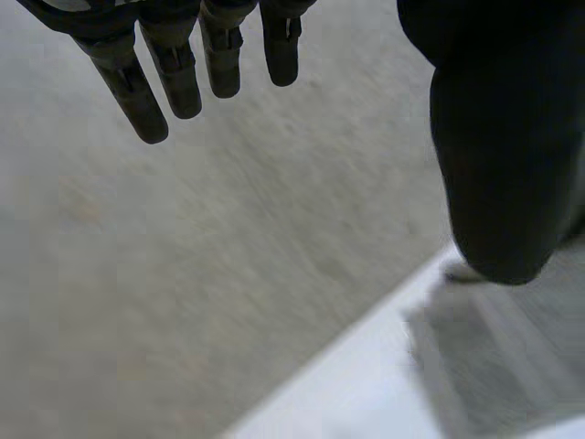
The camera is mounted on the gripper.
What is the distance between the camera and the surface at column 307, row 380 (m)? Around 0.539 metres.
What is the distance between the camera and the surface at column 70, row 88 (m)? Around 0.548 metres.
What is the distance between the camera and the surface at column 263, row 367 (m)? Around 0.564 metres.
